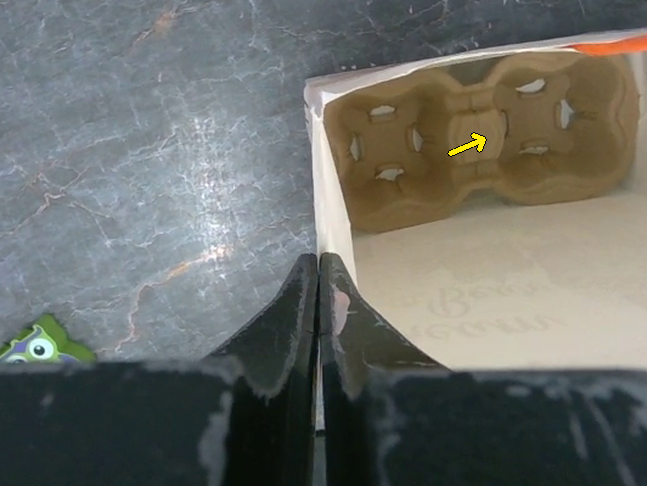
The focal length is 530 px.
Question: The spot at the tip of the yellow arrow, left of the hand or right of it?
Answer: right

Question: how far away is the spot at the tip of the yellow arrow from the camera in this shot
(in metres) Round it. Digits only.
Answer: 0.32

